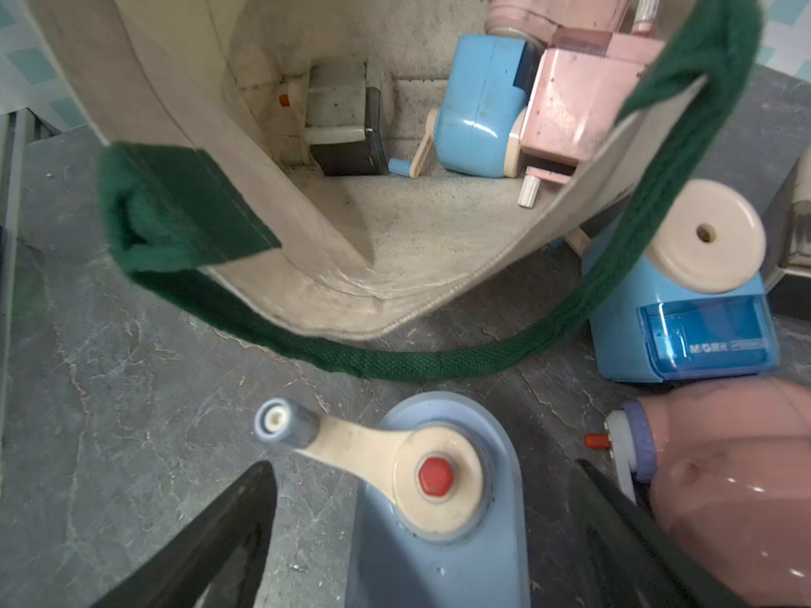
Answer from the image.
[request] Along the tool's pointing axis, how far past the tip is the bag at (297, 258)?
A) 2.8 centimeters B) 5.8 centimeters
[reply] B
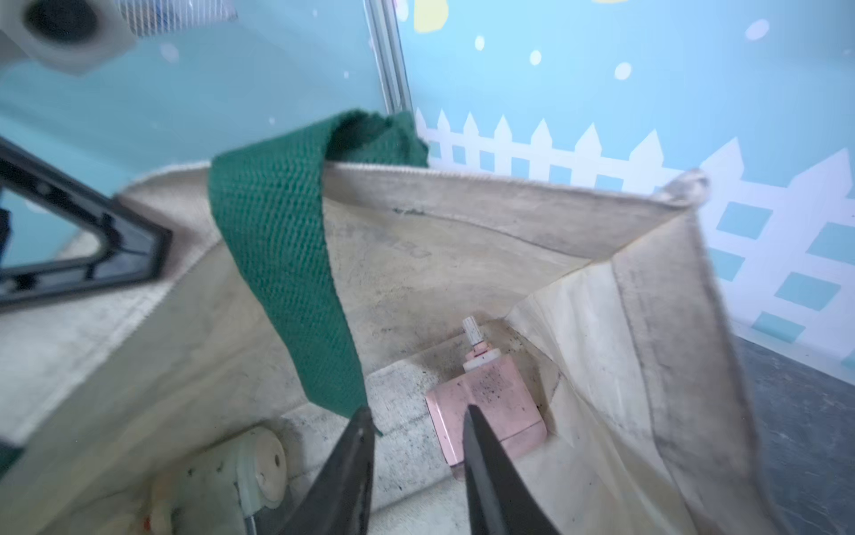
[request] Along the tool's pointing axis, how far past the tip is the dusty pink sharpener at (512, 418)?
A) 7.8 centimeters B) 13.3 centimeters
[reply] A
